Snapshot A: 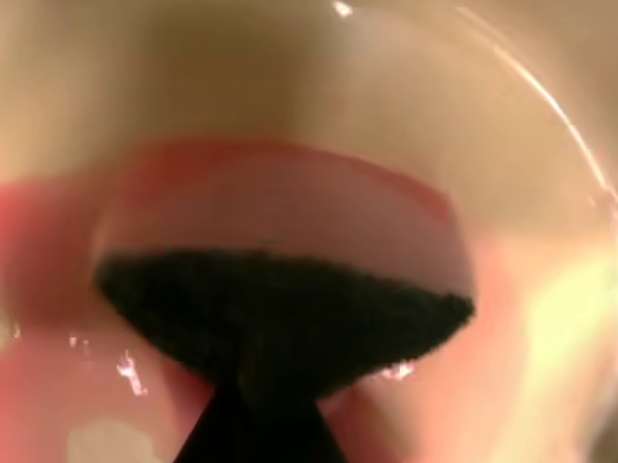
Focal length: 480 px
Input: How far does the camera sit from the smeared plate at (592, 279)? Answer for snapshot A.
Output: The z-distance from the camera to the smeared plate at (592, 279) is 11cm.
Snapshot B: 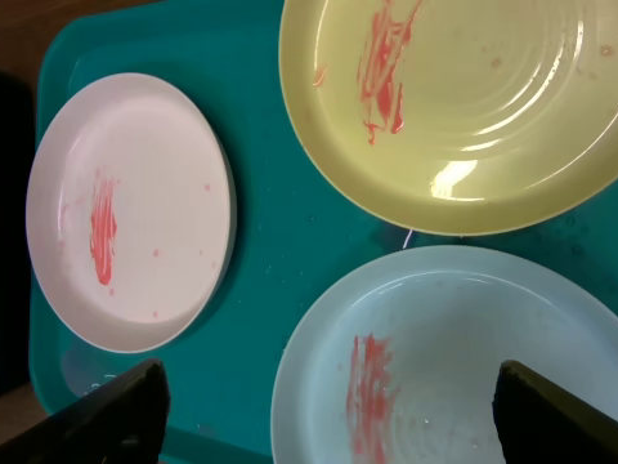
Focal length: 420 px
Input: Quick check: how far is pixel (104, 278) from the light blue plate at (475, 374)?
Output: The distance separating pixel (104, 278) and the light blue plate at (475, 374) is roughly 26cm.
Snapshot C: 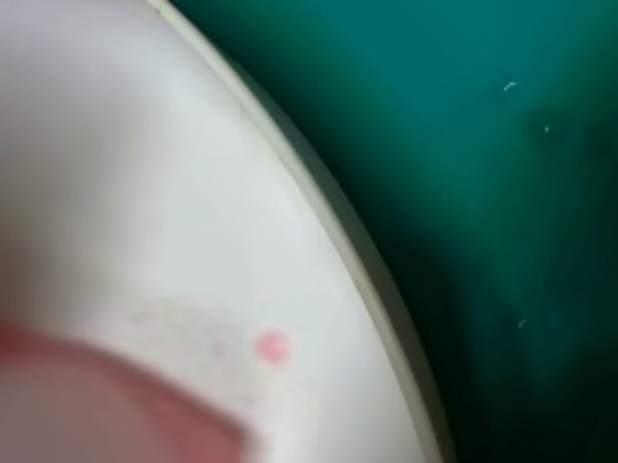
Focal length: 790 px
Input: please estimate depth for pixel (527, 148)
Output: Measured from the camera, pixel (527, 148) is 9cm away.
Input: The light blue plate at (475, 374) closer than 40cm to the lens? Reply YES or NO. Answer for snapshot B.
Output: YES
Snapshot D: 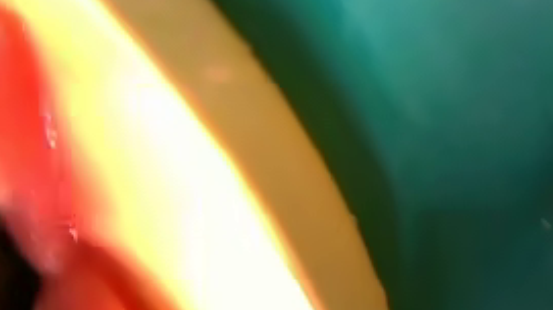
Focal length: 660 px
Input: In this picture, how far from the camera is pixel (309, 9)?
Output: From where the picture was taken, pixel (309, 9) is about 8cm away.
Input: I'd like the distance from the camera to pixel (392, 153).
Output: Looking through the camera, pixel (392, 153) is about 8cm away.
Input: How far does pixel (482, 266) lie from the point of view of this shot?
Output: The image puts pixel (482, 266) at a depth of 8cm.
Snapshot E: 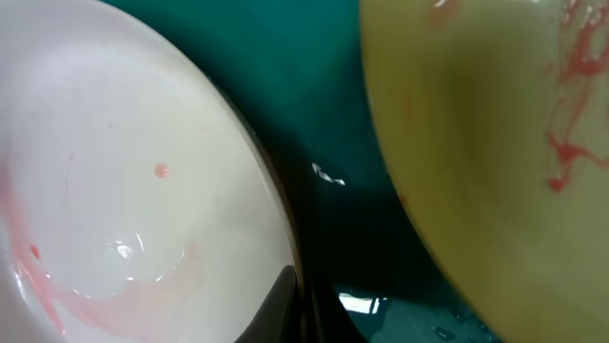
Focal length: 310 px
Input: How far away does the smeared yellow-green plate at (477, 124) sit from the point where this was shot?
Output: Along the camera's viewing axis, the smeared yellow-green plate at (477, 124) is 7cm out.
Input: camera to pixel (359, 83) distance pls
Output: Seen from the camera, pixel (359, 83) lies at a depth of 9cm.
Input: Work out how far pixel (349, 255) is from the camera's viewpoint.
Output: Along the camera's viewing axis, pixel (349, 255) is 10cm out.
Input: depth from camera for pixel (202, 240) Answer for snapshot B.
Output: The camera is separated from pixel (202, 240) by 28cm.
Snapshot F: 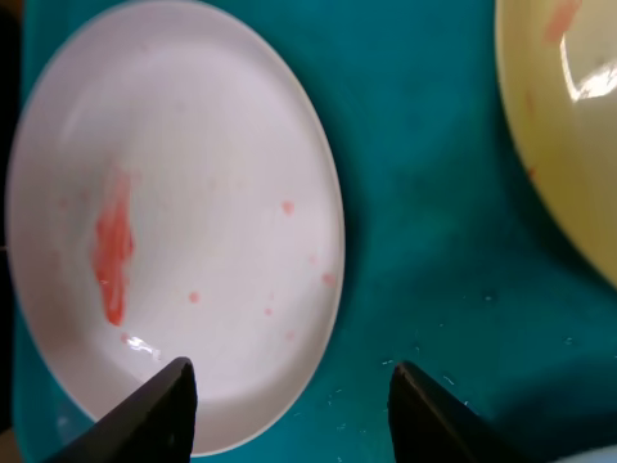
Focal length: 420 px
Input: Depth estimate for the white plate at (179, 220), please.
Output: The estimated depth of the white plate at (179, 220) from the camera is 18cm.
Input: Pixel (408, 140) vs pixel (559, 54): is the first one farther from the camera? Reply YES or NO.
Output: YES
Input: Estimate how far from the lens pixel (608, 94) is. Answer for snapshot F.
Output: Pixel (608, 94) lies at roughly 11cm from the camera.
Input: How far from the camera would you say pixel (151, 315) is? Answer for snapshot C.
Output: Pixel (151, 315) appears at a camera distance of 12cm.
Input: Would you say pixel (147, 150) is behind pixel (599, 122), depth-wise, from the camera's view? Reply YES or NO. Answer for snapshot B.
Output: YES
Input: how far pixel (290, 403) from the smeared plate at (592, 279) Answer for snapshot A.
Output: The 3D distance between pixel (290, 403) and the smeared plate at (592, 279) comes to 8cm.
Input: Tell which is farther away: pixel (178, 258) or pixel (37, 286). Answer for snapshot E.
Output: Depth comparison of pixel (178, 258) and pixel (37, 286): the farther is pixel (37, 286).
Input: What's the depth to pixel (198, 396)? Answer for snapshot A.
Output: From where the picture was taken, pixel (198, 396) is about 10cm away.
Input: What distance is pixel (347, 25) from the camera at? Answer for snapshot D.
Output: By my estimate, pixel (347, 25) is 8cm from the camera.
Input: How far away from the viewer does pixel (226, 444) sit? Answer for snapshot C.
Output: From the lens, pixel (226, 444) is about 11cm away.
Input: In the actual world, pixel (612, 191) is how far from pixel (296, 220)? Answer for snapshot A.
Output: A straight line from pixel (612, 191) to pixel (296, 220) would be 7cm long.
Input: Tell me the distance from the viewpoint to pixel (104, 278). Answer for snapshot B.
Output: Pixel (104, 278) has a depth from the camera of 32cm.
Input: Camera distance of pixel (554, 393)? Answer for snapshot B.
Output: Pixel (554, 393) appears at a camera distance of 7cm.
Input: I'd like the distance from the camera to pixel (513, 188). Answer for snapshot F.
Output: The estimated depth of pixel (513, 188) from the camera is 13cm.
